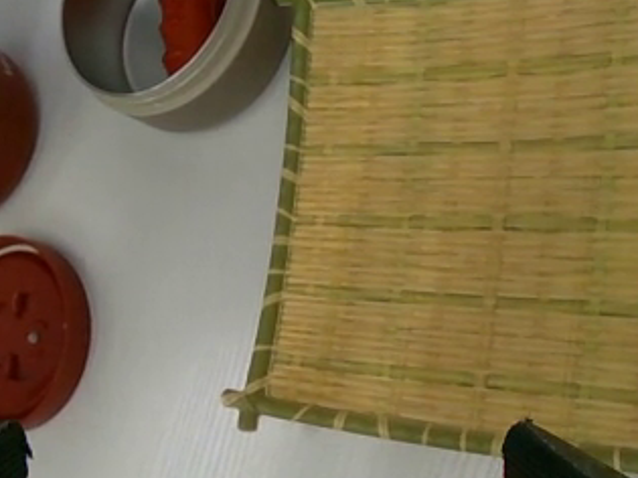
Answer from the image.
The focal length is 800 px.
more distant of pixel 242,21 / pixel 94,106	pixel 94,106
pixel 345,27 → pixel 353,136 length	5.2 centimeters
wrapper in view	no
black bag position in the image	black bag not visible
open pot (x, y)	112,9
